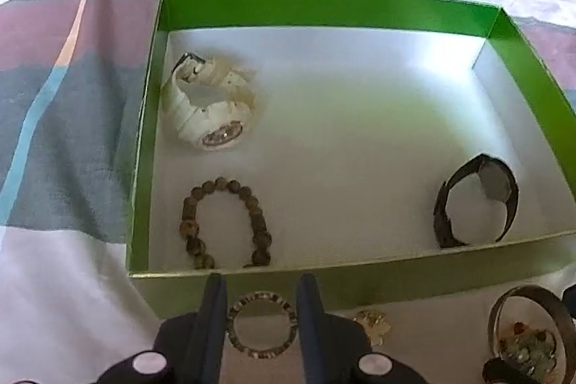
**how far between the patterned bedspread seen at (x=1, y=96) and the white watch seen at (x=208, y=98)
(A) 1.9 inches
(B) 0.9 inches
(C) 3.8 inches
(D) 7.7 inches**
(D)

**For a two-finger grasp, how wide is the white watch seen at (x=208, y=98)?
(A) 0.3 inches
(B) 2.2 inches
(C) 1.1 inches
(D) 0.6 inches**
(B)

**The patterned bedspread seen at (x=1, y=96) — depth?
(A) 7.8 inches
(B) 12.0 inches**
(B)

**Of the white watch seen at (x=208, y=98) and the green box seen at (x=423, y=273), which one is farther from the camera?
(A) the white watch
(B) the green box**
(A)

